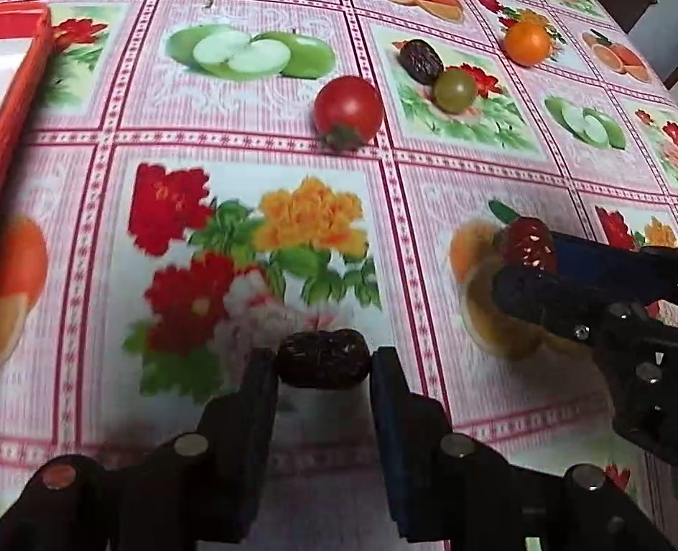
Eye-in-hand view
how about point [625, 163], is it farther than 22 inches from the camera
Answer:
No
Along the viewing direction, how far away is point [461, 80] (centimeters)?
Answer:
20.6 centimeters
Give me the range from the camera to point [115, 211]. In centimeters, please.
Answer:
14.3 centimeters
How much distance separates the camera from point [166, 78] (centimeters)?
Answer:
17.5 centimeters
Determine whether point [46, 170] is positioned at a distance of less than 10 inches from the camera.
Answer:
Yes
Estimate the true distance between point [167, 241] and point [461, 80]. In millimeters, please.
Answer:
164 millimeters
